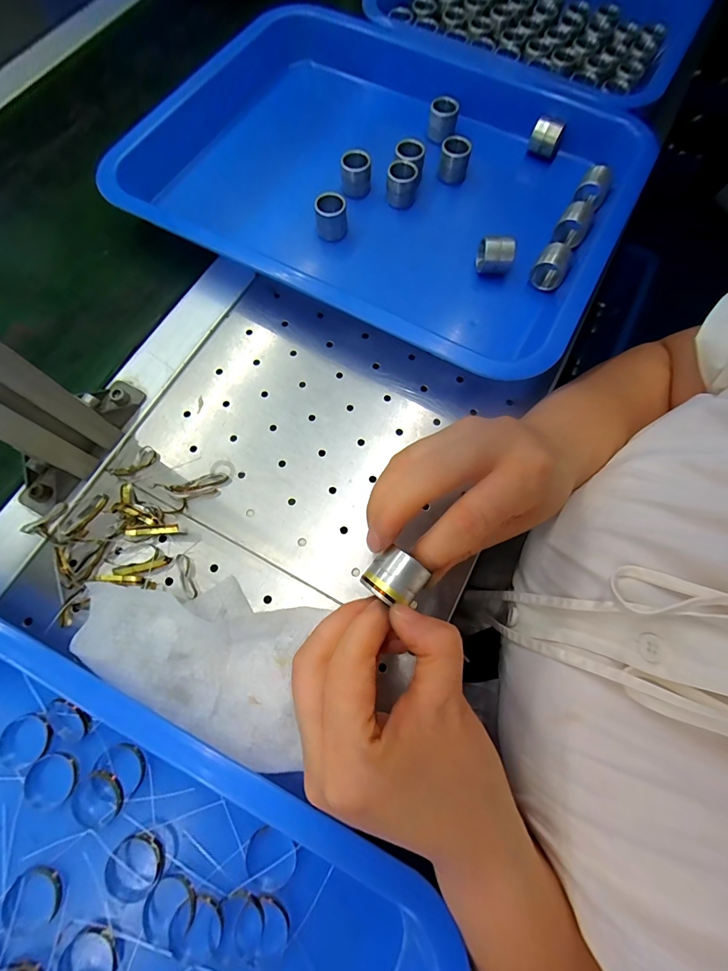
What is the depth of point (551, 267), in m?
0.30
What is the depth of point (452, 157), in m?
0.34
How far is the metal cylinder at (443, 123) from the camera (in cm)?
36.5
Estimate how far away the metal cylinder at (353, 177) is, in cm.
34.4
